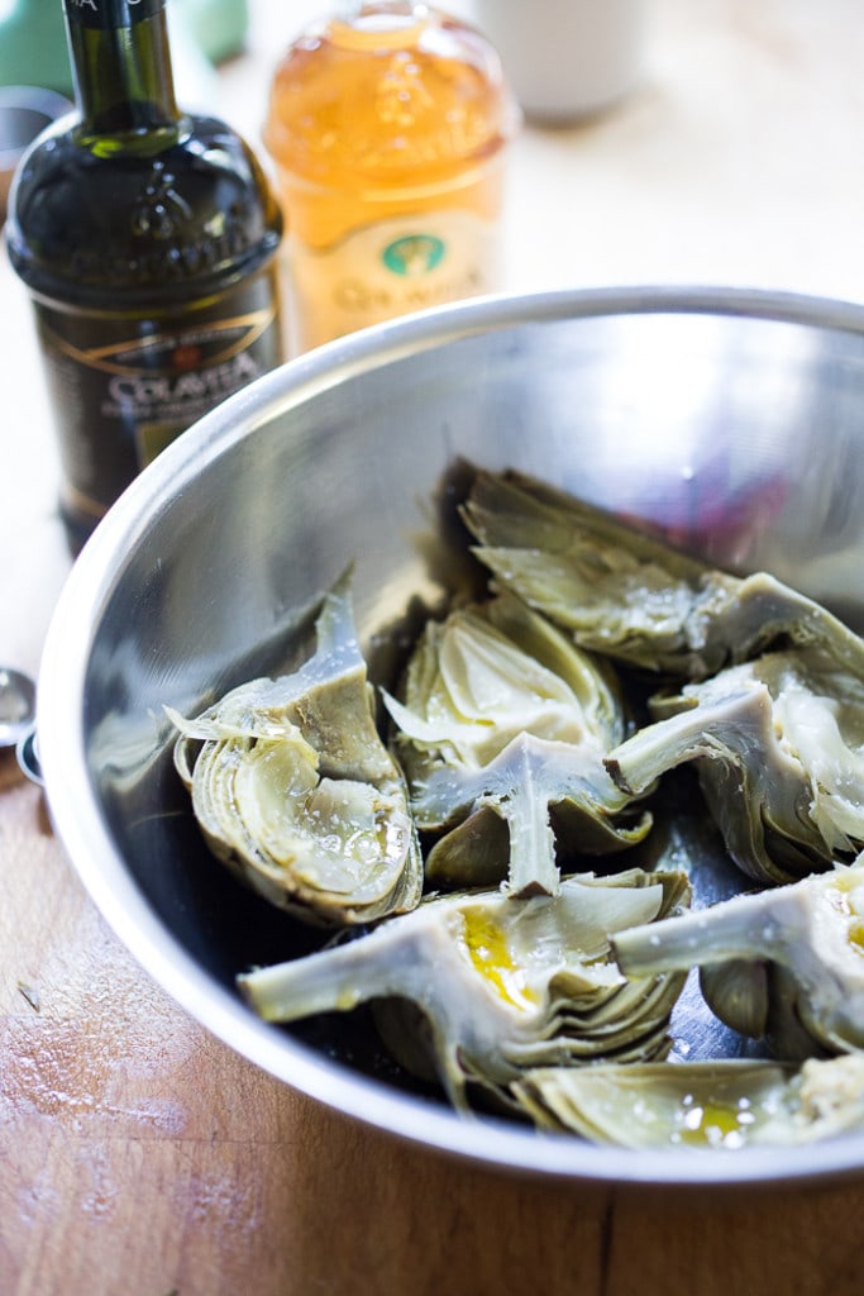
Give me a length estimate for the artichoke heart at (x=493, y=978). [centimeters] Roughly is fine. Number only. 10
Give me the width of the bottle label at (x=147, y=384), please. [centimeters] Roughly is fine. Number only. 8
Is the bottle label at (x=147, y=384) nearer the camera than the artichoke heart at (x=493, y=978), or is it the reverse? artichoke heart
